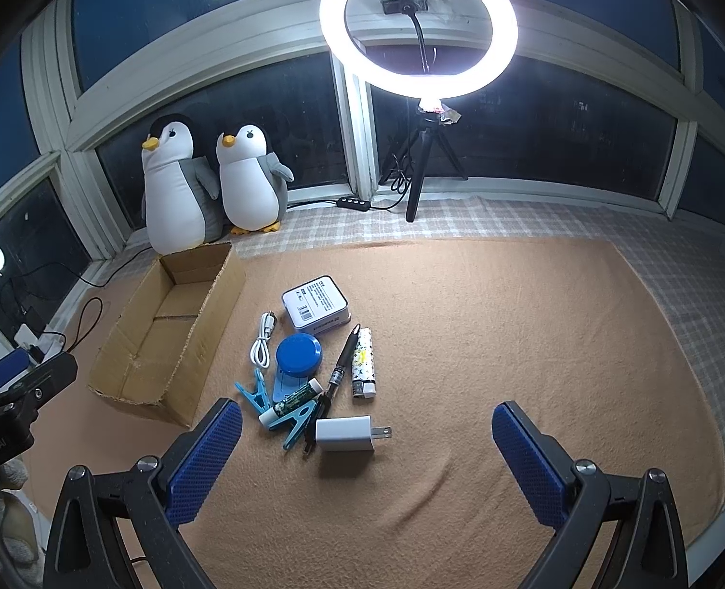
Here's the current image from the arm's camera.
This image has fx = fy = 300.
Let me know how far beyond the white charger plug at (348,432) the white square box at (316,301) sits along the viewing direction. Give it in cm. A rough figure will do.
13 cm

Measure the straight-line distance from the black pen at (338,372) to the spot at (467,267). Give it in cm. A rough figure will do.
24 cm

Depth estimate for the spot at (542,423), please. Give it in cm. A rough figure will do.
24 cm

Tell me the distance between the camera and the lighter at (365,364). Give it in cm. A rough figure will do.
30 cm

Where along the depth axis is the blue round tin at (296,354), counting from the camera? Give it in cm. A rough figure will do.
31 cm

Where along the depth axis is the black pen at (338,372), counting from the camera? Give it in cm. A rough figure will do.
29 cm

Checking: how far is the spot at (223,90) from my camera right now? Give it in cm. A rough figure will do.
45 cm

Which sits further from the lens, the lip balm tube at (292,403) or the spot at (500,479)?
the lip balm tube at (292,403)

